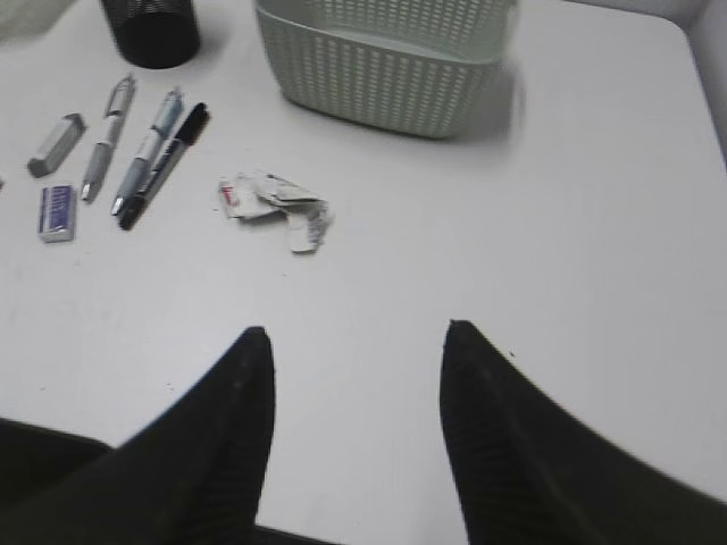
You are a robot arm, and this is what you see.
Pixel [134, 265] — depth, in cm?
about 39.5 cm
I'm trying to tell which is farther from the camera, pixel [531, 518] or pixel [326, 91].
pixel [326, 91]
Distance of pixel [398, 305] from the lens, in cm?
about 39.3 cm
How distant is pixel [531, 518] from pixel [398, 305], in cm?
about 32.4 cm
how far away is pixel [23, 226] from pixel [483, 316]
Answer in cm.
about 33.7 cm
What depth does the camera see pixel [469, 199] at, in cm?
about 45.4 cm
